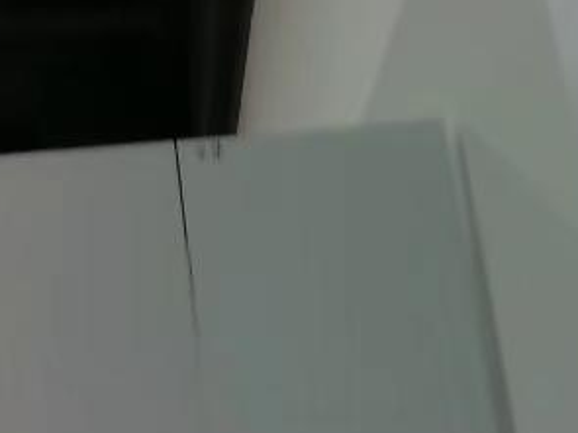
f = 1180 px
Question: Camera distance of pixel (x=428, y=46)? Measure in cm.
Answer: It's roughly 144.7 cm from the lens.

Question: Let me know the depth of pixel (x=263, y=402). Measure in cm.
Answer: I'd say 136.0 cm.

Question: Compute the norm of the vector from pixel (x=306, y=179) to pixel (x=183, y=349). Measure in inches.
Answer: Best guess: 9.8 in.

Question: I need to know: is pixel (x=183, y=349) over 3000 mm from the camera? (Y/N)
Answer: N

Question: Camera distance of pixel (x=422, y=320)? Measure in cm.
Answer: That's 137.5 cm.

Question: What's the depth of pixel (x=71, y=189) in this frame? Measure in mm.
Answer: I'd say 1445 mm.

